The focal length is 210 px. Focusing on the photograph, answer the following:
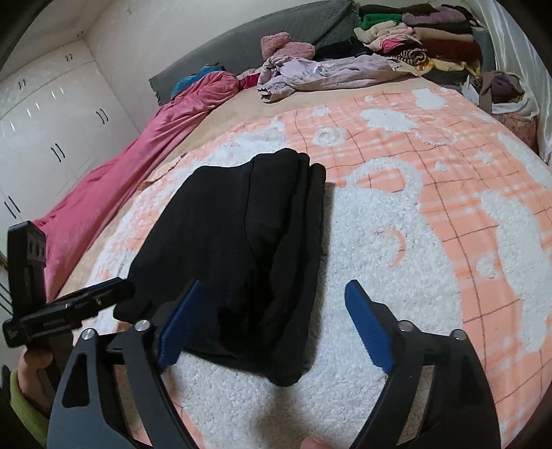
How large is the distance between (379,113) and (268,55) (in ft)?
4.769

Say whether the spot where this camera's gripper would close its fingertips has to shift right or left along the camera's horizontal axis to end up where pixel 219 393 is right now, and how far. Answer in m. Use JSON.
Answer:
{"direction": "left", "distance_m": 0.045}

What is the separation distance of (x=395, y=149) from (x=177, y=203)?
30.7 cm

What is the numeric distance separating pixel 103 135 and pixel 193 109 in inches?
72.02

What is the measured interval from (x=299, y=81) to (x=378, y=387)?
2.796 ft

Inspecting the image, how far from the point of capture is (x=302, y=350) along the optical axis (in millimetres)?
128

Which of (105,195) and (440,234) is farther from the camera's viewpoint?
(105,195)

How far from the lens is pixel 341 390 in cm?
10.3

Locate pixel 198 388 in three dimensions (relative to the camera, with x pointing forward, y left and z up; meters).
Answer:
(0.133, 0.064, -0.138)

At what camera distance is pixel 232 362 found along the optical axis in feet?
0.456

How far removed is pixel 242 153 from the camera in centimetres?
42.2

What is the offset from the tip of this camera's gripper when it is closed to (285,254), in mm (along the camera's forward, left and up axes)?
(40, -8, 15)

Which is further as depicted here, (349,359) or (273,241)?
(273,241)

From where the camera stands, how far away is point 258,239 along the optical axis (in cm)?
16.7

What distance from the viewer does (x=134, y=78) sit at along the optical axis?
1680mm

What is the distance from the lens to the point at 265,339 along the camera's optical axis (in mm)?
131

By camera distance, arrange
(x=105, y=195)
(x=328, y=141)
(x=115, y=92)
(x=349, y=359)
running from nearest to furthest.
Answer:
(x=349, y=359)
(x=328, y=141)
(x=105, y=195)
(x=115, y=92)

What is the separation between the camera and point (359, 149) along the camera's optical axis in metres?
0.283

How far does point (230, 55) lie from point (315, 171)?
194.3 cm

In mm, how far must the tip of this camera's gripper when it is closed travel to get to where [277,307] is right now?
23

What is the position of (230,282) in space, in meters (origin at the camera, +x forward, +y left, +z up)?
(0.147, 0.032, -0.040)

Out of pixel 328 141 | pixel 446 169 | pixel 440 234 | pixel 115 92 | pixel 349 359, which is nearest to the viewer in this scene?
pixel 349 359

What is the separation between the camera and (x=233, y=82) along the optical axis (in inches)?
51.81

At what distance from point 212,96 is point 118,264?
127.8 cm

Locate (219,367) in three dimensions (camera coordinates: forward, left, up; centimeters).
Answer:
(14.4, 4.6, -11.7)

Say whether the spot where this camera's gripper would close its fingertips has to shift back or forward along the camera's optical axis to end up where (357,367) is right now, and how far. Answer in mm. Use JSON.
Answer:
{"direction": "back", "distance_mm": 20}

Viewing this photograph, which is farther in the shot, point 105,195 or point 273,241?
point 105,195
